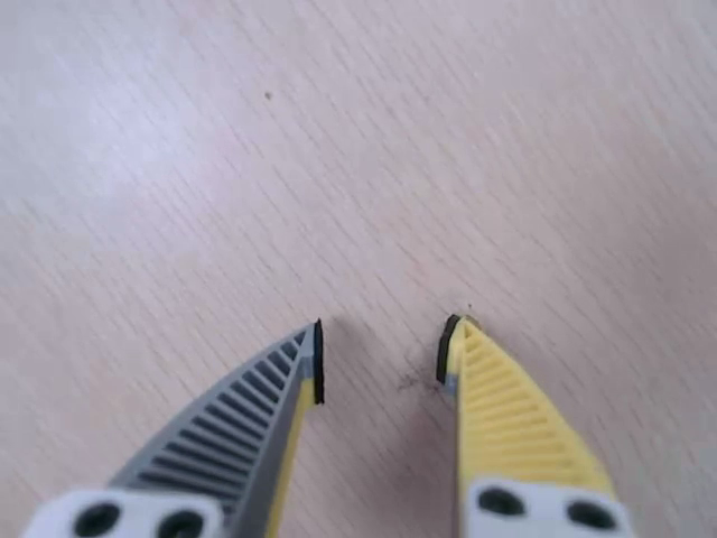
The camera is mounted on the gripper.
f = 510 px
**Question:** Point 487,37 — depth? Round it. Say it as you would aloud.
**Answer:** Eleven centimetres

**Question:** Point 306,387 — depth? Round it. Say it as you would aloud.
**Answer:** Eleven centimetres

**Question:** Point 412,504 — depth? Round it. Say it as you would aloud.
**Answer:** Thirteen centimetres

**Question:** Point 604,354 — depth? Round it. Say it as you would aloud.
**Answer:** Twelve centimetres

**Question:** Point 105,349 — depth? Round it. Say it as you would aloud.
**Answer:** Thirteen centimetres

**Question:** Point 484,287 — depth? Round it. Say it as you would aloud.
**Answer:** Twelve centimetres

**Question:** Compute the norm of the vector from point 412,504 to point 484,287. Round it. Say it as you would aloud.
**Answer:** Six centimetres

